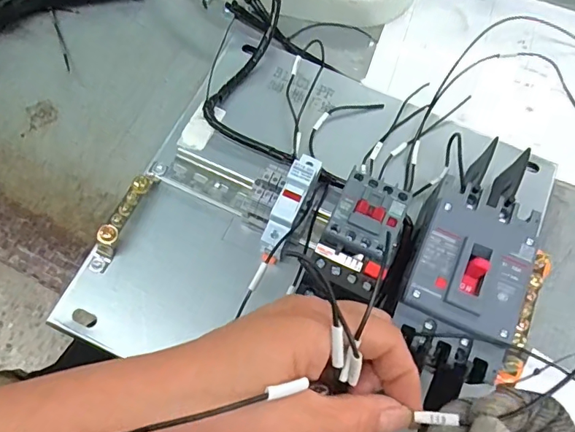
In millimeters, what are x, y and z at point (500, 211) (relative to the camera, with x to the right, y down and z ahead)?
(158, -3, 353)

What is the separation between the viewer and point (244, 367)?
0.673 ft

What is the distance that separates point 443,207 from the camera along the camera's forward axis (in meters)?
0.34

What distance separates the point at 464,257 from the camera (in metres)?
0.32

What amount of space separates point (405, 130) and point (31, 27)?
1.204 feet

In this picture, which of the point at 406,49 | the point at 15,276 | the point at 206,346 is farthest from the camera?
the point at 15,276

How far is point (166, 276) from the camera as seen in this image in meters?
0.38

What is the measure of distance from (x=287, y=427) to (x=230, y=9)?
16.17 inches

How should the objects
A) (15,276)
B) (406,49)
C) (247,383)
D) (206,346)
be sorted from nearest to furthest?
(247,383), (206,346), (406,49), (15,276)

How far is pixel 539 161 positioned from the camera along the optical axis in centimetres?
42.9

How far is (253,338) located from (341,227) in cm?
12.0

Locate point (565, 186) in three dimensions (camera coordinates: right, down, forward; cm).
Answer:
(25.4, -2.7, 43.6)

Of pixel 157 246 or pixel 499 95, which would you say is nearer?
pixel 157 246

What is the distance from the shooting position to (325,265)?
0.936 ft

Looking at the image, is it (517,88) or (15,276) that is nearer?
(517,88)

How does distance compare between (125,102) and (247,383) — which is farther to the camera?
(125,102)

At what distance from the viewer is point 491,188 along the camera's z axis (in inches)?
14.17

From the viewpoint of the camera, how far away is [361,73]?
18.47 inches

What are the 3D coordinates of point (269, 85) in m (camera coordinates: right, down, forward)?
(-0.017, -0.122, 0.447)

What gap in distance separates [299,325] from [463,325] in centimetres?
14.8

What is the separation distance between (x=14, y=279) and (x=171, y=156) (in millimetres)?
748

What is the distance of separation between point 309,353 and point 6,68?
0.40 m

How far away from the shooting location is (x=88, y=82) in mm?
451
